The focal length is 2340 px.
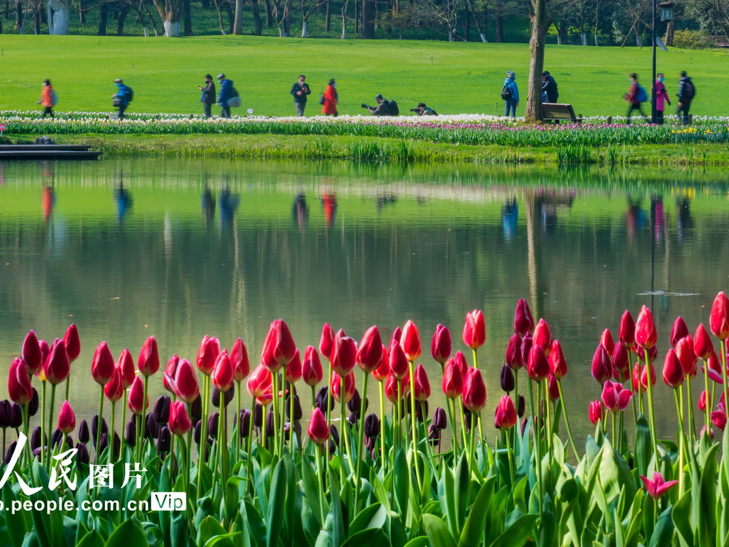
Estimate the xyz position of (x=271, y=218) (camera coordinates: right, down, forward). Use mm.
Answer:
(-1200, -703, 30119)

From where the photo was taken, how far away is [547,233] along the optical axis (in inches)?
1063

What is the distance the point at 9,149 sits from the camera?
192 ft

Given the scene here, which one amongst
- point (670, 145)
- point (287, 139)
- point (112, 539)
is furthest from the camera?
point (287, 139)

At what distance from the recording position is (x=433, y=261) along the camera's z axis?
2232 centimetres

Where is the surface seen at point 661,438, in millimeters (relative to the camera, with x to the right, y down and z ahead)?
(1285, 711, 10118)

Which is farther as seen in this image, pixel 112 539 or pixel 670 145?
pixel 670 145

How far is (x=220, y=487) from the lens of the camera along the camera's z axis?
607cm

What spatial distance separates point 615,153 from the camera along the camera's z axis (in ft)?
169

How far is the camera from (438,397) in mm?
11783

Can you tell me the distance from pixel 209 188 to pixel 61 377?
1385 inches

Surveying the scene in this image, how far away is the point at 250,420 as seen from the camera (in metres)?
6.35

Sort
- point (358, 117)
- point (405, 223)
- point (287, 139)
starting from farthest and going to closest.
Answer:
point (358, 117) > point (287, 139) > point (405, 223)

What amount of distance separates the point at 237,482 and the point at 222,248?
60.0 feet

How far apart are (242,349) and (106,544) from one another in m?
1.65

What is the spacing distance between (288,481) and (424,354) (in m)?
9.10

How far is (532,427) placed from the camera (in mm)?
6573

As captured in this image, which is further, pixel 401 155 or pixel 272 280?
pixel 401 155

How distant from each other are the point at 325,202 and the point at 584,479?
94.8ft

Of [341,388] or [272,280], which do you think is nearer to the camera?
[341,388]

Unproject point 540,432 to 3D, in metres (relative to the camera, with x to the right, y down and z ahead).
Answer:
(0.48, 0.43, 6.40)

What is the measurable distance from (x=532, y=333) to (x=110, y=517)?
207cm

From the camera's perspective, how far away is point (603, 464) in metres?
5.82
